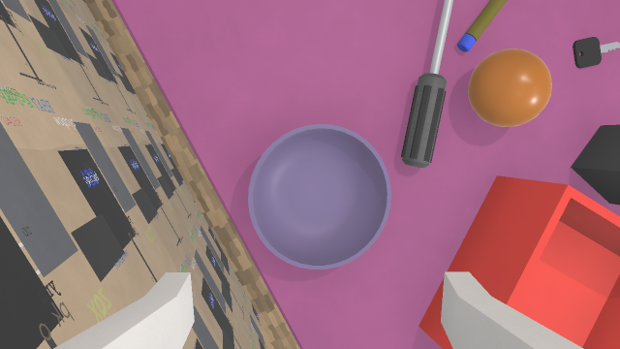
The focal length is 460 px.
Input: If we only count the gripper's forward direction, how far is the bin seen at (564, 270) from the fingertips?
Output: Projected onto the approach axis, the distance from the fingertips to the bin comes to 19.4 centimetres.
Input: how much further does the gripper need to advance to be level with the ball
Output: Along the tool axis, the ball sits beyond the tool tip by 15.6 centimetres.
Input: Would a move to the left bring the gripper in line with the bin? Reply YES or NO.
Output: NO
Input: gripper to the key move?? left right up down fwd back
Output: The arm brings its fingertips to the key by translating the gripper 22.6 centimetres right, 9.2 centimetres up and 23.3 centimetres forward.
Input: Tell me the end-effector-frame translation to the screwdriver.
Output: Relative to the jaws and in their own frame, the screwdriver is 8.1 centimetres right, 5.6 centimetres up and 17.5 centimetres forward.
Input: sideways and vertical correction to aim the gripper at the ball?
Output: Aligning the claw with the ball in the tool frame takes 13.1 centimetres right and 6.9 centimetres up.
